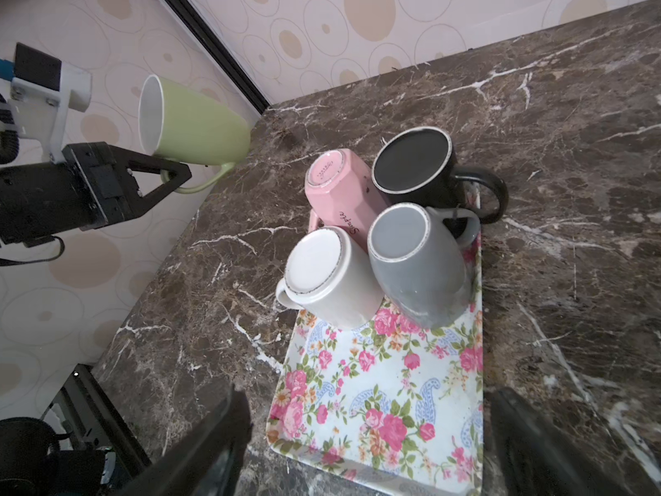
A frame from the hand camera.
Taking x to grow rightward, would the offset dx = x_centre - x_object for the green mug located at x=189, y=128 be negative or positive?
Positive
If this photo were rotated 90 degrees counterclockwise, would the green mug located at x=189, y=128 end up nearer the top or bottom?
Bottom
